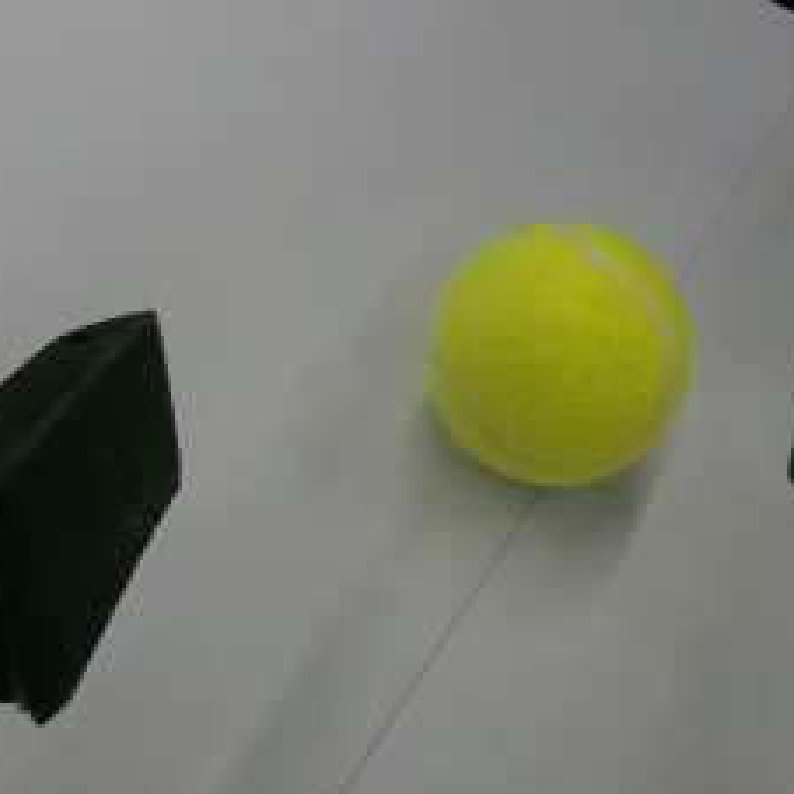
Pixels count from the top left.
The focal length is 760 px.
Prompt: Judging by the image, how wide do you think the ball is? Tell me briefly.
Response: I'd estimate 62mm.

